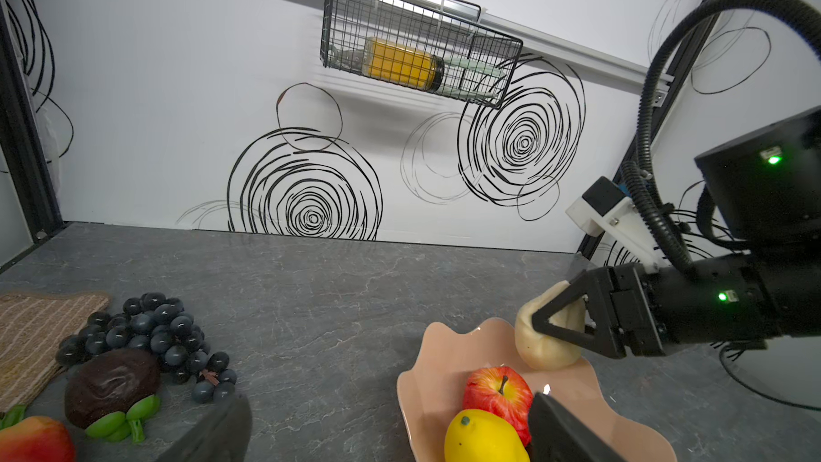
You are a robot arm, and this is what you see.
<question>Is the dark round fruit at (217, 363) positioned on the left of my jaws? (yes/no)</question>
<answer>yes</answer>
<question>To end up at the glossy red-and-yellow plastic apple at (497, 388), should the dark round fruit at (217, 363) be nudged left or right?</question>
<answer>right</answer>
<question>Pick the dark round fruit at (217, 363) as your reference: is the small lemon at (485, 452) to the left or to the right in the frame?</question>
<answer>right</answer>
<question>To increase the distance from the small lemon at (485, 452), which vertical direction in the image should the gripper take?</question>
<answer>up</answer>
